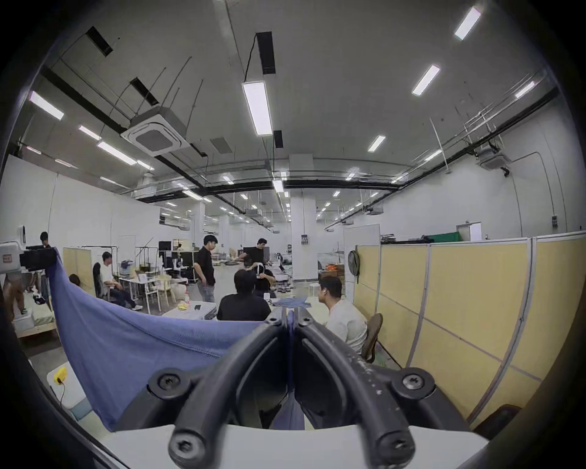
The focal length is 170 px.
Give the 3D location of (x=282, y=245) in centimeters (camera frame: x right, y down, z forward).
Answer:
(-48.7, 44.5, 757.7)

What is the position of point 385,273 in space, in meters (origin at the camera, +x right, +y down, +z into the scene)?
(1.213, 0.504, 2.047)

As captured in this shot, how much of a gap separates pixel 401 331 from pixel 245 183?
6.317m

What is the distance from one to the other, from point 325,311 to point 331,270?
4236 millimetres

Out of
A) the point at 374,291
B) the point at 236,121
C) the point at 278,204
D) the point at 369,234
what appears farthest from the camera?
the point at 278,204

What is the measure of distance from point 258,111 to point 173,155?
19.768 feet

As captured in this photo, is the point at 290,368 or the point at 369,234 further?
the point at 369,234

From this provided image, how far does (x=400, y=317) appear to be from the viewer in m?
1.544

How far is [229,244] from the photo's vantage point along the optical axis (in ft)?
24.896

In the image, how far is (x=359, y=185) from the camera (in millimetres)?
6211

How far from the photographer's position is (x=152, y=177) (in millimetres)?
6269

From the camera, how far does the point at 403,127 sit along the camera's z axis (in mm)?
4438

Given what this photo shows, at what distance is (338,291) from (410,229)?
7.579m

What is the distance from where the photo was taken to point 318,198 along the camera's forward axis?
7495mm

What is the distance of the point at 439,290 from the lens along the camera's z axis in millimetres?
1038

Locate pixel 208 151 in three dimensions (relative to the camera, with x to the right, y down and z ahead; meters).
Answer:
(-3.415, -3.383, 5.970)

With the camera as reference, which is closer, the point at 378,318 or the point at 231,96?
the point at 378,318

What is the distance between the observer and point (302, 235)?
659.7cm

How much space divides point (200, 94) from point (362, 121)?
191.49 inches

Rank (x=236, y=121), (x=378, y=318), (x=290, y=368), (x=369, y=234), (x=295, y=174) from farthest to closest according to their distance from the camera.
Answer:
(x=295, y=174) > (x=236, y=121) > (x=369, y=234) > (x=378, y=318) > (x=290, y=368)

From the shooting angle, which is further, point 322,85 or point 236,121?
point 236,121

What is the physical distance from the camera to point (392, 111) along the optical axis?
12.519 ft

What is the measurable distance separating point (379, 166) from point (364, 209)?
2270mm
